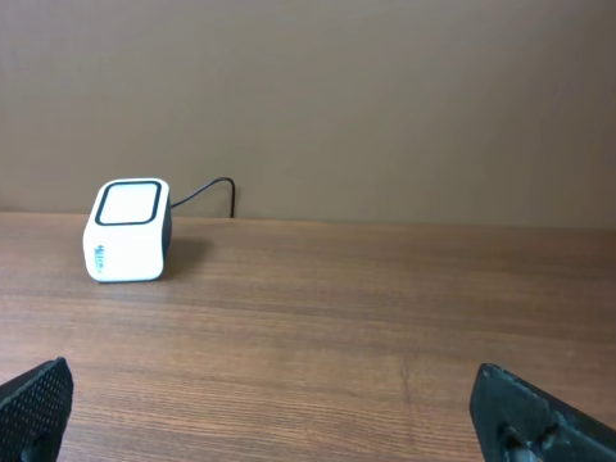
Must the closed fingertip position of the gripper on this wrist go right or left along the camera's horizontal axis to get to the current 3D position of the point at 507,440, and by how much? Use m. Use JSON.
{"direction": "right", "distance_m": 0.048}

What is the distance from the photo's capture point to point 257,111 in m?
0.568

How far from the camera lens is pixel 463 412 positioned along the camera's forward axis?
322 mm

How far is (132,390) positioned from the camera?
32.5cm

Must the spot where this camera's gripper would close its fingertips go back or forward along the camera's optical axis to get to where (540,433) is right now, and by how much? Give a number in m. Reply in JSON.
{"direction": "back", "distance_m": 0.019}

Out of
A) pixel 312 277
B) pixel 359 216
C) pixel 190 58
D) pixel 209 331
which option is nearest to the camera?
pixel 209 331

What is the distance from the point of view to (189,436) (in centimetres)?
29.0

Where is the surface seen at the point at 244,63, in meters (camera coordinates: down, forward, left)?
(-0.221, 0.541, 0.084)

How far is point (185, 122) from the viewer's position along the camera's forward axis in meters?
0.579

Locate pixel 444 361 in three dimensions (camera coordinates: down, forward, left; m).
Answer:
(0.113, 0.371, -0.118)

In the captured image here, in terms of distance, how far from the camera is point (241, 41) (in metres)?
0.530

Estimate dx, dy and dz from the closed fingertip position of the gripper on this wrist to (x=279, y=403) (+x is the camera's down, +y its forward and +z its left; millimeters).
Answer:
(99, 226, 14)

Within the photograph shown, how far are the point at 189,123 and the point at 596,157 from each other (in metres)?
0.550

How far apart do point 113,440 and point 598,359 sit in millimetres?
403

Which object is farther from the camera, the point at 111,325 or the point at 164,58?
the point at 164,58

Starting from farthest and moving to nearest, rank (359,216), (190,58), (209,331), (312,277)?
(359,216), (190,58), (312,277), (209,331)

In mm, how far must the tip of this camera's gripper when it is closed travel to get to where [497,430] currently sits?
48

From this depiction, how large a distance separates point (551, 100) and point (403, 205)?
223 mm

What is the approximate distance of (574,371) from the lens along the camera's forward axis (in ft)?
1.203

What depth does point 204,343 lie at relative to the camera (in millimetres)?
379

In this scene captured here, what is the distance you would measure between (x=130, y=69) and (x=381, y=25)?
336 millimetres

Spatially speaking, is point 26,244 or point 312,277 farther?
point 26,244

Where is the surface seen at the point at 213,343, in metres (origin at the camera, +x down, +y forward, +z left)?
(0.104, 0.379, 0.088)

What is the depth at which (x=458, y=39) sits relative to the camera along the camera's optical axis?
521 mm

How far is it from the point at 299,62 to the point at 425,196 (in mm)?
258

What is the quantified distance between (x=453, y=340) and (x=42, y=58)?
626mm

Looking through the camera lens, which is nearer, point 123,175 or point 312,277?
point 312,277
